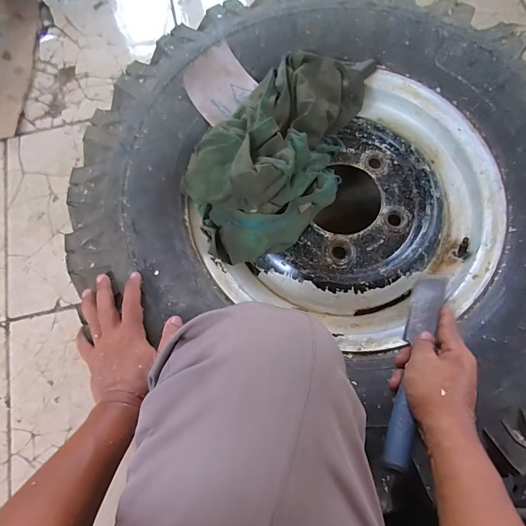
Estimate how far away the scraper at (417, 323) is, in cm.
40.3
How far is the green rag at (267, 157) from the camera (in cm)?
48.7
